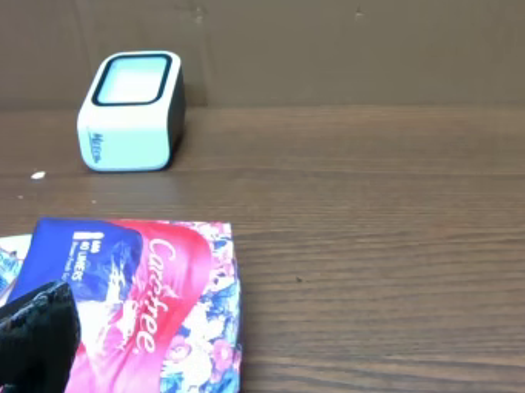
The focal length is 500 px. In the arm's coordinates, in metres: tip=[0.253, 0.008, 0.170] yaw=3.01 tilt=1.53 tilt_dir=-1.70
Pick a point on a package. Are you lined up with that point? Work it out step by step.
Package: at (147, 272)
Spot straight below the gripper: below the picture
Gap right in the picture ≈ -0.097 m
Gap up in the picture ≈ 0.138 m
Picture right, in the arm's axes = (cos(yaw), sin(yaw)) = (cos(3.01), sin(3.01)) = (-0.991, 0.131)
Picture up, in the arm's axes = (-sin(yaw), cos(yaw)) = (-0.131, -0.991)
Move = gap right × picture right + gap up × picture up = -0.097 × (-0.991, 0.131) + 0.138 × (-0.131, -0.991) = (0.078, -0.149) m
Target = tip + move = (0.253, 0.008) + (0.078, -0.149) = (0.331, -0.141) m
Length of the move = √(0.078² + (-0.149)²) = 0.168 m
Lined up (within 0.02 m)? 0.168 ≥ 0.02, so no
